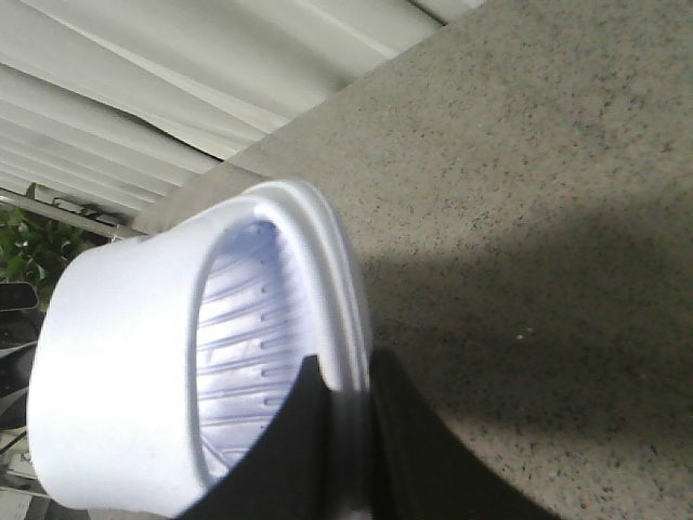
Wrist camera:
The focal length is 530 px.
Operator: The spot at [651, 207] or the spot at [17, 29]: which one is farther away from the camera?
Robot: The spot at [17, 29]
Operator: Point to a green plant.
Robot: [28, 244]
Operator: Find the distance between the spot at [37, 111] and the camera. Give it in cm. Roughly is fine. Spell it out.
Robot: Eighty-nine centimetres
